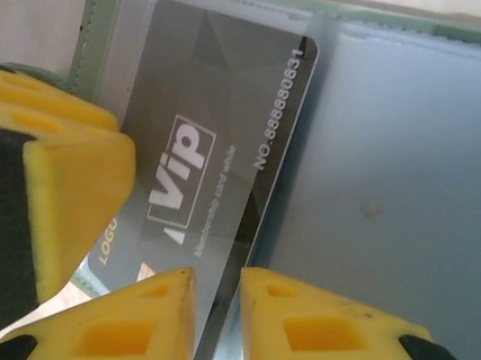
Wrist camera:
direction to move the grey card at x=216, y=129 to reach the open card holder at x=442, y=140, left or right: right
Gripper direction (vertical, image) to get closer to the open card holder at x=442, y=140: up.
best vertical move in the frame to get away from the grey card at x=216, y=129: down
